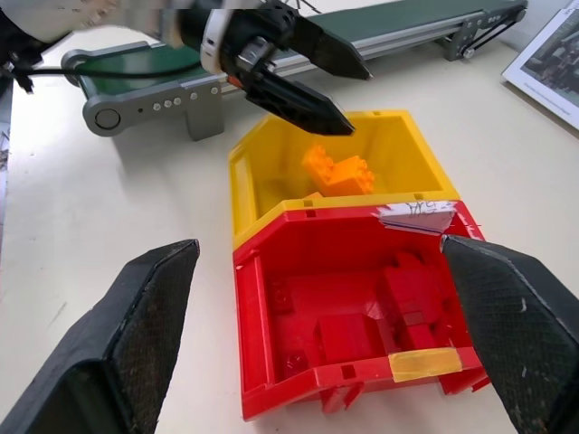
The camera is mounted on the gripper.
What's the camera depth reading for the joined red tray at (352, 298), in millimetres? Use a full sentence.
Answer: Measured from the camera, the joined red tray at (352, 298) is 291 mm away.
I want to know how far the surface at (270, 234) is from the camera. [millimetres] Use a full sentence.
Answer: Judging by eye, the surface at (270, 234) is 248 mm from the camera.
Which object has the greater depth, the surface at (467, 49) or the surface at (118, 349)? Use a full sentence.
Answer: Depth comparison of the surface at (467, 49) and the surface at (118, 349): the farther is the surface at (467, 49).
